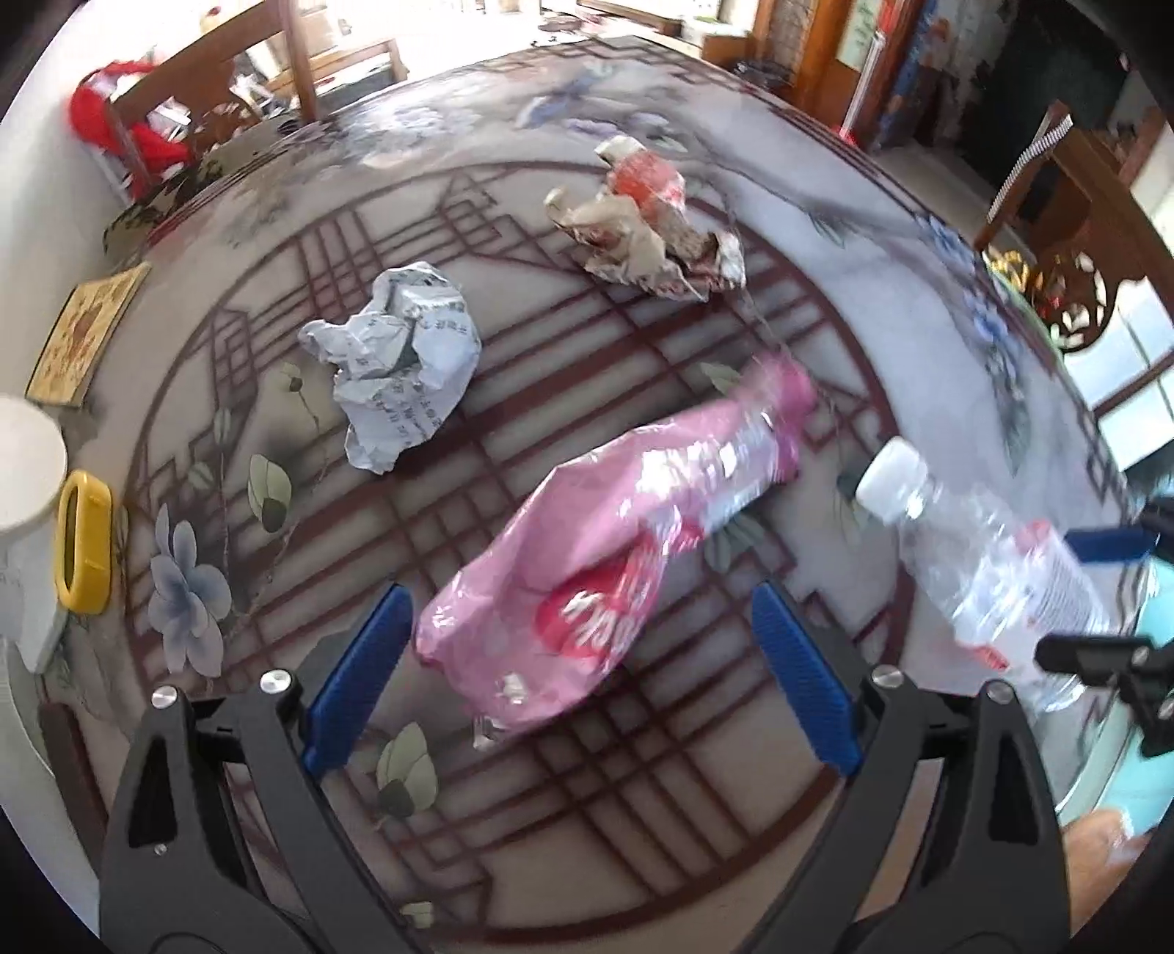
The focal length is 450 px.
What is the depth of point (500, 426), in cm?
18.3
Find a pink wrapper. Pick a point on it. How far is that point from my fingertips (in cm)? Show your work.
Where the fingertips would meet: pixel (583, 579), depth ≈ 13.1 cm
Pink wrapper: pixel (544, 614), depth ≈ 12.7 cm
Forward = object depth − fingertip depth = 12.7 − 13.1 = -0.4 cm
Right of the fingertips ≈ -1.2 cm
Down from the fingertips ≈ 1.0 cm
Distance = √(forward² + right² + down²) = √((-0.4)² + (-1.2)² + 1.0²) = 1.6 cm
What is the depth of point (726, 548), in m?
0.17
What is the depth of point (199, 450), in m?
0.18
